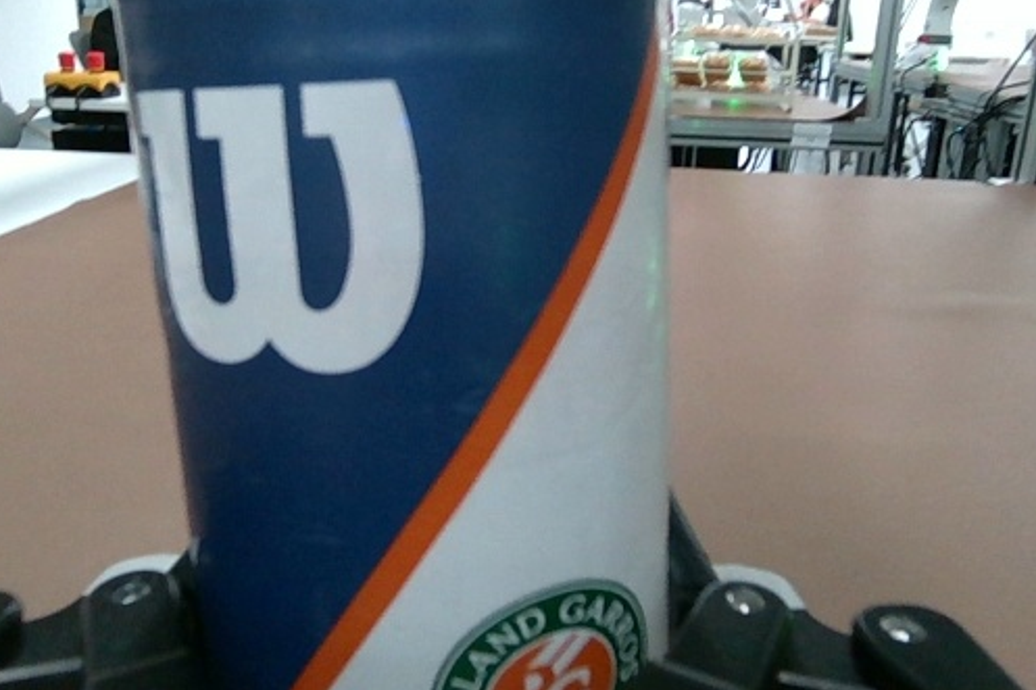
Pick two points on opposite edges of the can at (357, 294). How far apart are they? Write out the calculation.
True span ≈ 6.1 cm
Opposite edges: (159, 294), (663, 294)
Apparent span = 663 − 159 = 504 px
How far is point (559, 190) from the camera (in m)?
0.09
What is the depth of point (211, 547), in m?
0.10
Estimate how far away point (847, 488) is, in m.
0.40
